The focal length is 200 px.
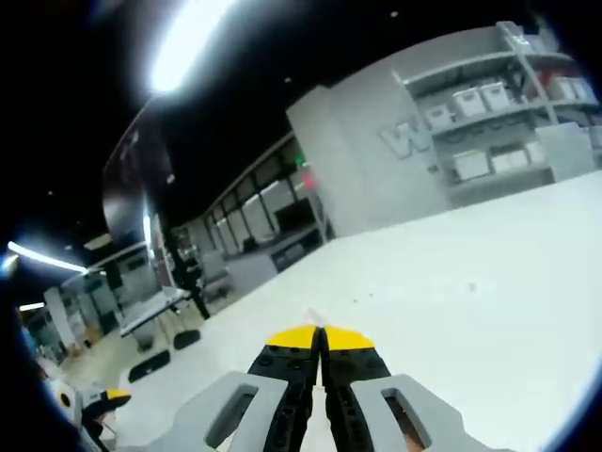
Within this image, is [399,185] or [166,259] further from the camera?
[399,185]

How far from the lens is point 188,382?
0.25 metres

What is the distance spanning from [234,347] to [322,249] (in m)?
0.74

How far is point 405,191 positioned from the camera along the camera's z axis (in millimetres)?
2329

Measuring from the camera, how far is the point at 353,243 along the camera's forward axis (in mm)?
901

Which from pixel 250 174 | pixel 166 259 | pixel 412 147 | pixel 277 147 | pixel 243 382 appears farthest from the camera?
pixel 250 174

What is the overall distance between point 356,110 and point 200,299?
275.1 cm

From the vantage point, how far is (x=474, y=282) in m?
0.26

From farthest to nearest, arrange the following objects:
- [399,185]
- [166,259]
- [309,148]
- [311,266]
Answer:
[309,148] → [399,185] → [311,266] → [166,259]

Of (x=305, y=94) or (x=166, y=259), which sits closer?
(x=166, y=259)

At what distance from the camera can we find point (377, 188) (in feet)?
8.27

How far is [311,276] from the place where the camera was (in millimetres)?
671

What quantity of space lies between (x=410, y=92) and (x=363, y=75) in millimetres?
940

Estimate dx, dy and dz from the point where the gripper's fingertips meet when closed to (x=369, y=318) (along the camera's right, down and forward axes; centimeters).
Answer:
(8.3, 9.2, 18.8)

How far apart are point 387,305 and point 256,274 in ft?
7.22

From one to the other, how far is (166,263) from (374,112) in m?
2.72

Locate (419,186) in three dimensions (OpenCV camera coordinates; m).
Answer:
(1.311, -0.590, 2.222)

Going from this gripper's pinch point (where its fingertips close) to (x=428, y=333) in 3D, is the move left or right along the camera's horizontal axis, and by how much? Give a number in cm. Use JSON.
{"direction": "right", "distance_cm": 14.4}

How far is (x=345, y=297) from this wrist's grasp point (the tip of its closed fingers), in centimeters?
32.2

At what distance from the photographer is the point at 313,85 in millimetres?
2320

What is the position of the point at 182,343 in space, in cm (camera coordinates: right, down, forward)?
(-36.3, 30.1, 40.0)

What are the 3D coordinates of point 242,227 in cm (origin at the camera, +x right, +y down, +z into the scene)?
(-183.6, -16.4, 483.0)

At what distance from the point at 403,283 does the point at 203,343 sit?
511mm

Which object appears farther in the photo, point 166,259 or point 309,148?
point 309,148

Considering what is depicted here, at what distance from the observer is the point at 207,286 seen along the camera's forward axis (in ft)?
8.74

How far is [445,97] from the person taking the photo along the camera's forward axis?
1.54 meters

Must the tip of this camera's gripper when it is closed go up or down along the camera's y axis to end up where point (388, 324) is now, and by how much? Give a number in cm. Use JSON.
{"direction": "down", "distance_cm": 8.7}
